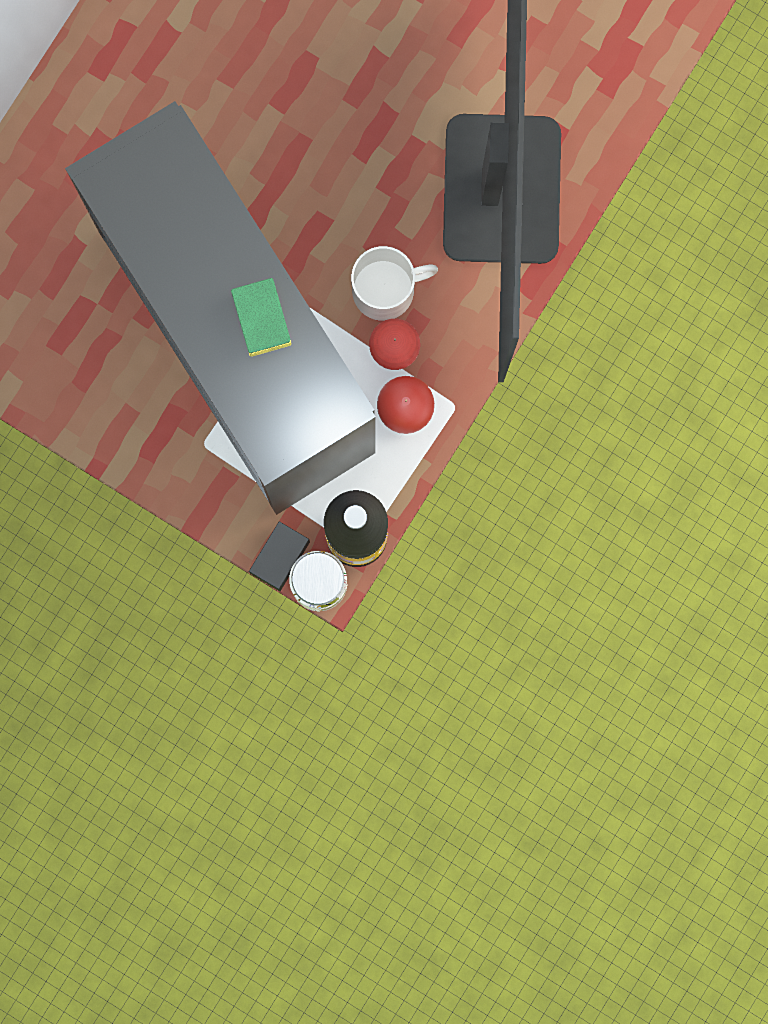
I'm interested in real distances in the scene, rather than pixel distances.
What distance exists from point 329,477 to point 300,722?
103.0 cm

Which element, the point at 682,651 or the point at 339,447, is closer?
the point at 339,447

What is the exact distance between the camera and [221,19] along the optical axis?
3710 millimetres

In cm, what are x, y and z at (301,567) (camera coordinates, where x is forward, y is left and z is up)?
(352.6, 11.6, -7.8)

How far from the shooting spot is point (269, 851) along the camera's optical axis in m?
4.50

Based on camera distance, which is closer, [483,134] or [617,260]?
[483,134]

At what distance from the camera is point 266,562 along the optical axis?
357.7 cm

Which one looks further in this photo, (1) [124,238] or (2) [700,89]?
(2) [700,89]

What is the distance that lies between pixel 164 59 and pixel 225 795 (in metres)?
1.43

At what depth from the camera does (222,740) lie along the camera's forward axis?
451.9 cm

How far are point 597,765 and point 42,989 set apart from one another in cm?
107.3

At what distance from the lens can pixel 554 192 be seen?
3676 millimetres

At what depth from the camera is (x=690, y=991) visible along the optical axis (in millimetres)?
4479

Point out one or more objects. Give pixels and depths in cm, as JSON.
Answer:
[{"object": "sponge", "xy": [261, 317], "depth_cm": 323.1}, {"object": "mug", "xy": [386, 282], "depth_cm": 366.9}]

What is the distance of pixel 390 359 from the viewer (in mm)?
3601

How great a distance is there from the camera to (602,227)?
461.3 centimetres

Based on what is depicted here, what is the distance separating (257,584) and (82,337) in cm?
98.8

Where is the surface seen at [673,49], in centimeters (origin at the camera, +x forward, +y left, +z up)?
(370.8, -42.9, 68.6)
